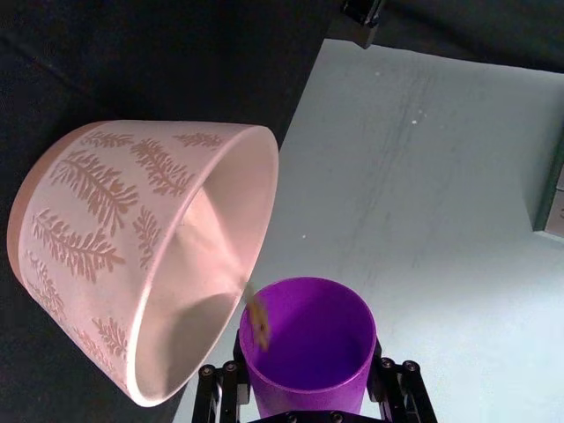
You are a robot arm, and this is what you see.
Which has the larger distance to the camera, point (272, 361) or point (99, 405)? -> point (99, 405)
Find the real distance, not the image one, between point (316, 164) and point (208, 313). -> 23.6 in
Which one is more in the foreground, point (208, 313) or point (426, 207)? -> point (208, 313)
how far away is point (316, 164) from the camera in this shot -> 30.5 in
